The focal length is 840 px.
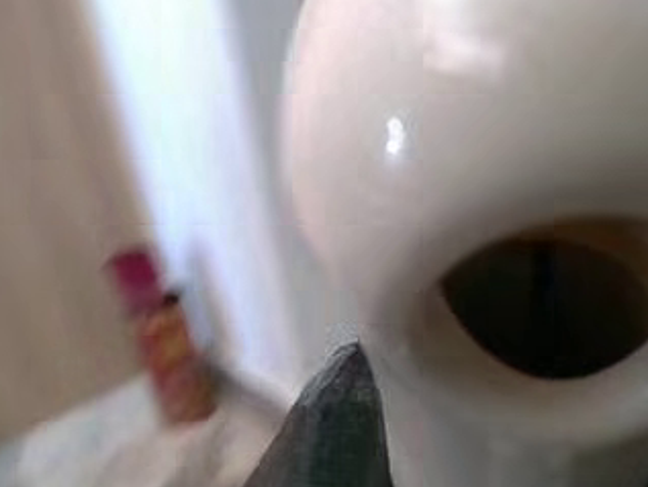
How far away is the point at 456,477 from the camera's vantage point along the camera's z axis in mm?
58

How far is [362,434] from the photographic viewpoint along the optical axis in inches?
2.66

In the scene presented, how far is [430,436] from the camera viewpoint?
2.26 inches

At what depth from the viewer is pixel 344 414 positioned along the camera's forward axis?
2.75 inches

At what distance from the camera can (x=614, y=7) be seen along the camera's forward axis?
5.6 centimetres
